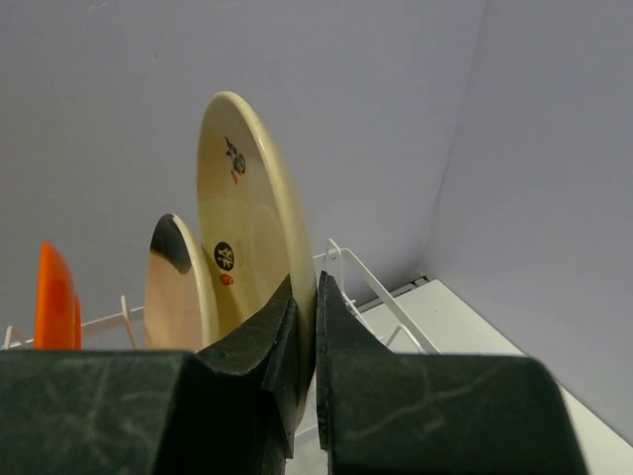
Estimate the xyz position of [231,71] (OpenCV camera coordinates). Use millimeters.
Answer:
(-88, -156, 368)

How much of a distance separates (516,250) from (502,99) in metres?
0.21

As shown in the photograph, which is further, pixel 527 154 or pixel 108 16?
pixel 527 154

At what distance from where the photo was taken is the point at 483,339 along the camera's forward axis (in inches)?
24.27

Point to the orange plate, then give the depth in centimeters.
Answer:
(57, 297), 18.7 centimeters

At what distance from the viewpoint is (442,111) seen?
55.6 centimetres

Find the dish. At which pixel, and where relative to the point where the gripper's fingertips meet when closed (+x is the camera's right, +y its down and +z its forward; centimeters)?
(247, 223), offset (-3.7, -2.5, 6.6)

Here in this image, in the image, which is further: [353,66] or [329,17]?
[353,66]

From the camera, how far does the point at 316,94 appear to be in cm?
43.1

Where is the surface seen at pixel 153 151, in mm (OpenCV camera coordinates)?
(-163, -80, 370)

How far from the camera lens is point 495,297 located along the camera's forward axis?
617mm

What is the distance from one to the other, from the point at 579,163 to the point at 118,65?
48.7cm

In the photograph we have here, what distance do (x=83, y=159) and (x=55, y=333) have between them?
0.22 metres

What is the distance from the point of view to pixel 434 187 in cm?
64.6

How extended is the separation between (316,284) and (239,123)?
8.4 cm

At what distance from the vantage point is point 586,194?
45.0cm

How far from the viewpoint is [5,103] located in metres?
0.29

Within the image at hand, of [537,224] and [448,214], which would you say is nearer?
[537,224]

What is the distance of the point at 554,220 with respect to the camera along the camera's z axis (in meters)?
0.49
